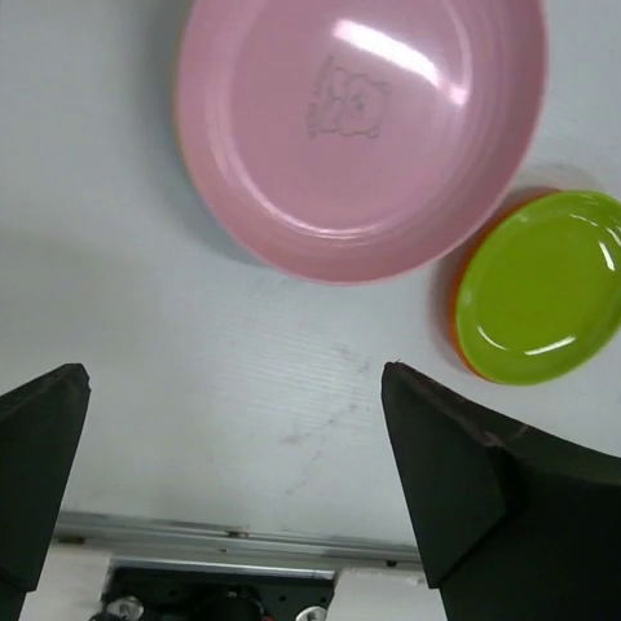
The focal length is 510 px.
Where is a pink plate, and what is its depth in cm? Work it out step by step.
Location: (355, 132)
Endpoints: (180, 141), (529, 141)
Size in the image = 529 − 180 = 349 px
Physical size ≈ 19.7 cm
Depth = focal length × physical size ÷ size in the image = 510 × 19.7 ÷ 349 = 28.8 cm
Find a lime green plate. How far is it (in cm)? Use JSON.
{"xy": [550, 285], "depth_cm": 37.7}
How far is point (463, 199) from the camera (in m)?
0.305
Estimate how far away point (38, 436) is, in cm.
11.5
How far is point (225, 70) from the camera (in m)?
0.263
